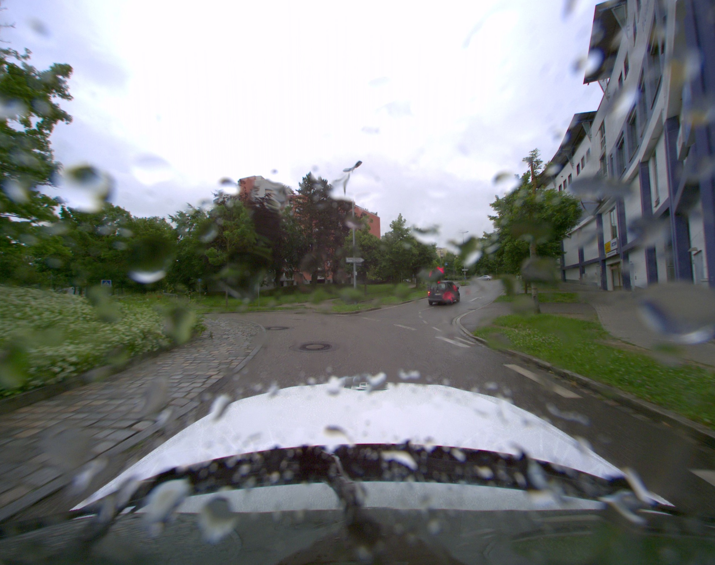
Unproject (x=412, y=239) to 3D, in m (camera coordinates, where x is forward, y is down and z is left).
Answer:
(48.63, -7.50, -9.05)

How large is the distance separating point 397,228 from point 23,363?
3789 centimetres

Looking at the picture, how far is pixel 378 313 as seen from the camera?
49.7ft

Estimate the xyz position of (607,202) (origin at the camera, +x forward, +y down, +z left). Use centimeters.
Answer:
(2500, -720, -2286)

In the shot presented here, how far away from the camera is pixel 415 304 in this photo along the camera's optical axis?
20974 mm

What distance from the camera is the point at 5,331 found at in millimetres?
4499

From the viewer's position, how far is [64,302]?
701cm

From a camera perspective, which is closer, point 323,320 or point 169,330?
point 169,330

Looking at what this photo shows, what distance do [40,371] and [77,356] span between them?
46 cm

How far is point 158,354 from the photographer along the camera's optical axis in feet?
18.2

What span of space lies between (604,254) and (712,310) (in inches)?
1102

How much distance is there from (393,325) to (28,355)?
9057 mm

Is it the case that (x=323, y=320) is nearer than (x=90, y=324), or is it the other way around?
(x=90, y=324)

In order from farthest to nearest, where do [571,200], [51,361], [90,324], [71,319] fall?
1. [571,200]
2. [90,324]
3. [71,319]
4. [51,361]

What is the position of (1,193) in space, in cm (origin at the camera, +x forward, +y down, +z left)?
(580, -186, 784)

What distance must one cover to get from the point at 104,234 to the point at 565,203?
39.8m

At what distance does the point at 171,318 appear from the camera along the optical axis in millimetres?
7256

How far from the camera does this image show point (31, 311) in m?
5.41

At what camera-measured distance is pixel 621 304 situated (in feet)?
52.7

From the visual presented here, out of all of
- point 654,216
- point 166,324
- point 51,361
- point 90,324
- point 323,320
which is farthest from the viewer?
point 654,216

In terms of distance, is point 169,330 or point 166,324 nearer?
point 169,330

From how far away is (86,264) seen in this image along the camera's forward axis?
901 inches

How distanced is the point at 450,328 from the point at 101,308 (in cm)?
1042
